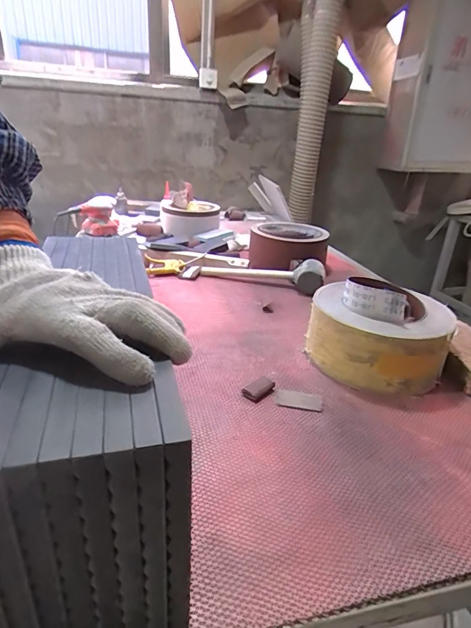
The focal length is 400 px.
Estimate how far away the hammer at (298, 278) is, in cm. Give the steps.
Opposite edges: (191, 274), (324, 266)
True size parallel to the image plane ≈ 36.5 cm
Size in pixels = √((324 - 191)² + (274 - 266)²) = 133 px
Distance = focal length · true size / size in pixels = 400 · 36.5 / 133 = 109.8 cm
